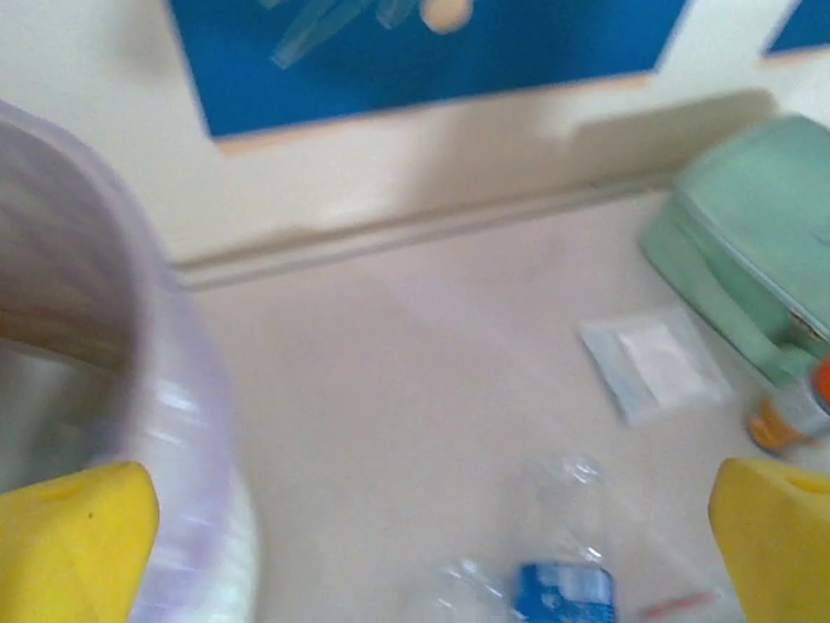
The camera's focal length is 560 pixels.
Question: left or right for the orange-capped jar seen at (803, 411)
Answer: Right

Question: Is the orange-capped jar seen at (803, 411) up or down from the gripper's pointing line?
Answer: Down

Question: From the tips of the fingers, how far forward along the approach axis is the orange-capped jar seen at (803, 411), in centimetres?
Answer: Approx. 26.1 centimetres

